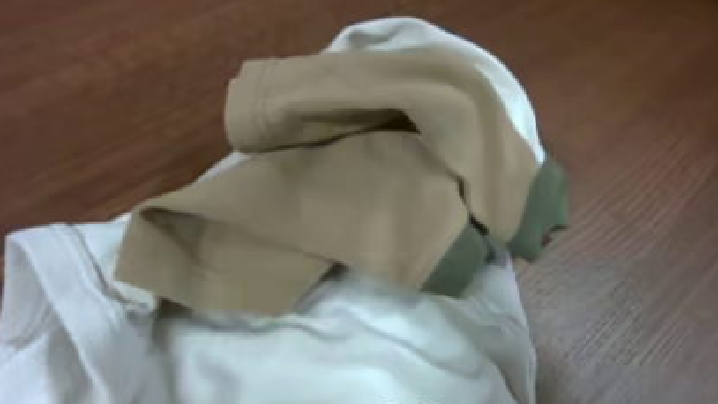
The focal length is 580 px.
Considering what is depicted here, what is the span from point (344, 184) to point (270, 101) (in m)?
0.036

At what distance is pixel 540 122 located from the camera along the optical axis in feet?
0.907

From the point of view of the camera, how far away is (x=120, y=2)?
27.7cm

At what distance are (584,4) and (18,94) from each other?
29.6 centimetres

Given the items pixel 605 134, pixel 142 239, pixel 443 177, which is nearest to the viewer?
pixel 142 239

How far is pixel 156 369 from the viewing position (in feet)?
0.565

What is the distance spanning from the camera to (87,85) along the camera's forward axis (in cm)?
24.8

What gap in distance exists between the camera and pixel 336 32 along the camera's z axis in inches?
11.37

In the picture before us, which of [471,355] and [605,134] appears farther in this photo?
[605,134]

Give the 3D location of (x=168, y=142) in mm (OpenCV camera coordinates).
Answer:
(-75, -23, 238)

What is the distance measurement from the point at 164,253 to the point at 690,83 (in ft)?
0.970

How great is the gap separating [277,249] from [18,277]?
76 millimetres

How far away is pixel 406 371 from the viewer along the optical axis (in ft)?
0.650

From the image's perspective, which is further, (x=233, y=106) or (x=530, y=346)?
(x=530, y=346)

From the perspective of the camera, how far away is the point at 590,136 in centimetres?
27.7

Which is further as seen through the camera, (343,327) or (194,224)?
(343,327)

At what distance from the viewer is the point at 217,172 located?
189mm

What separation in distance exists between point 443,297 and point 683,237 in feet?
0.414

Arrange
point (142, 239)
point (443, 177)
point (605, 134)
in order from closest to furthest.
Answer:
1. point (142, 239)
2. point (443, 177)
3. point (605, 134)

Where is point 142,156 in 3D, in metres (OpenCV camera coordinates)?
(-0.083, -0.017, 0.233)

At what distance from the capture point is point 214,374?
0.179 m

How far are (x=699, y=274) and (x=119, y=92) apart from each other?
0.859ft

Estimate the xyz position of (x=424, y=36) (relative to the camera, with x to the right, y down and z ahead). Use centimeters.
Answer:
(2.7, -6.6, 23.2)
